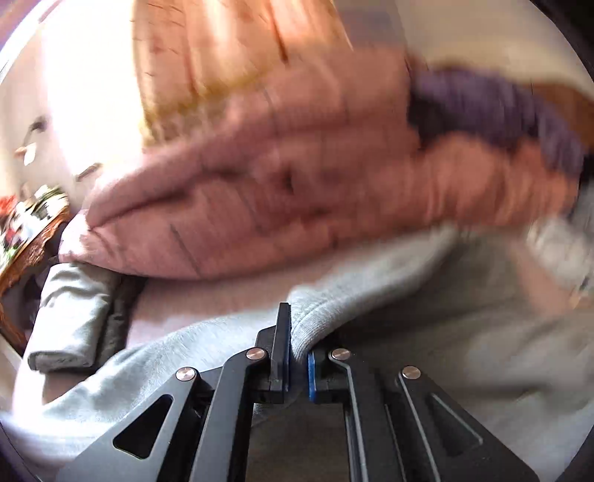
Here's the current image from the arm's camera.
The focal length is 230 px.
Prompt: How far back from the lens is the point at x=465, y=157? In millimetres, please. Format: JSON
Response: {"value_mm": 295}

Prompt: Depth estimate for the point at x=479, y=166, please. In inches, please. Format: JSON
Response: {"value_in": 10.7}

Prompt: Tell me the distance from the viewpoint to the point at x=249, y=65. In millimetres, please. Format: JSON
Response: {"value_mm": 791}

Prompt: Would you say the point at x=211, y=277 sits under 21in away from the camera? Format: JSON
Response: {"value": true}

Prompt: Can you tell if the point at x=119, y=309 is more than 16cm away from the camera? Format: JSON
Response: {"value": true}

